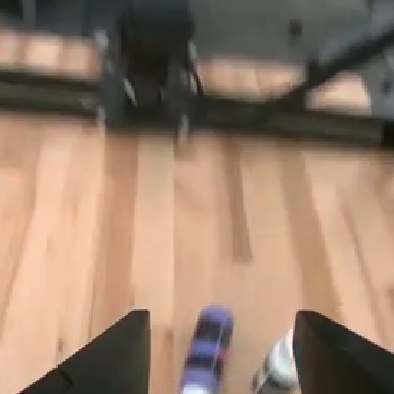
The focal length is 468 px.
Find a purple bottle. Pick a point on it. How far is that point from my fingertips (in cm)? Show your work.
Where the fingertips would meet: at (233, 329), depth: about 11.0 cm
Purple bottle: at (206, 361), depth: about 39.5 cm
Forward = object depth - fingertip depth = 39.5 - 11.0 = 28.5 cm
Right of the fingertips: about 0.4 cm
Down from the fingertips: about 7.7 cm
Straight-line distance = sqrt(forward^2 + right^2 + down^2) = sqrt(28.5^2 + 0.4^2 + 7.7^2) = 29.5 cm
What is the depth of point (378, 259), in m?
0.540
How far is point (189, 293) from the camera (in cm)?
47.3
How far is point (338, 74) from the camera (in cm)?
57.8
